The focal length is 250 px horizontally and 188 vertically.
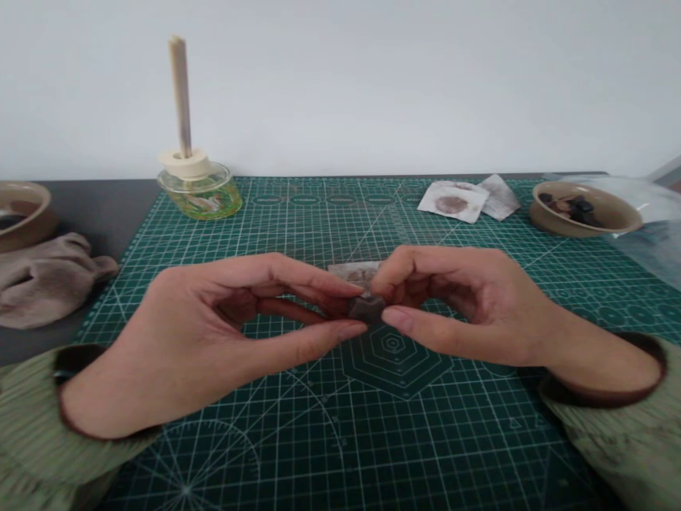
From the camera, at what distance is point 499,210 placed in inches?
12.44

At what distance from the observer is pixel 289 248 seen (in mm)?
264

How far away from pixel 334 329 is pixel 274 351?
0.096 ft

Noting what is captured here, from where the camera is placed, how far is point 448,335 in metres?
0.109

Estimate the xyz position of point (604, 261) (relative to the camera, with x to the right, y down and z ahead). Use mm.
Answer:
(296, 10, 276)

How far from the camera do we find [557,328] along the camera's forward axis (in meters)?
0.127

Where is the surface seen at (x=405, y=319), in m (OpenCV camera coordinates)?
(0.032, 0.042, 0.120)

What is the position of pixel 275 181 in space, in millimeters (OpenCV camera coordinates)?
(-90, -136, 341)

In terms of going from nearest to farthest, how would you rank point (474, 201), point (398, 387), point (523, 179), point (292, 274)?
point (292, 274) → point (398, 387) → point (474, 201) → point (523, 179)

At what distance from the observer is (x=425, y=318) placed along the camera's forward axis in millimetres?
116

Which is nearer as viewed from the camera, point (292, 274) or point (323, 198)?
point (292, 274)

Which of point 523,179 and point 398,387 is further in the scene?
point 523,179

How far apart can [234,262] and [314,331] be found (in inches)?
2.33

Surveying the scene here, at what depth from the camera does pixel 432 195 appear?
0.321m

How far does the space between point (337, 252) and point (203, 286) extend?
164 millimetres

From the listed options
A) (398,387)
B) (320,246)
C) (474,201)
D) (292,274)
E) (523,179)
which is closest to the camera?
(292,274)

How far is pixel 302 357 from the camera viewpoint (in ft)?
0.363

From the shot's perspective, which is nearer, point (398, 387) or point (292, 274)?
point (292, 274)

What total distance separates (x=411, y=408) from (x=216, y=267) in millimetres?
181

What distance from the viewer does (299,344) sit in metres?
0.111

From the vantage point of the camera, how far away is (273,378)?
0.178 m

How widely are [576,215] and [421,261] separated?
1.007ft

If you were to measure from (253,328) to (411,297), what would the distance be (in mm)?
115
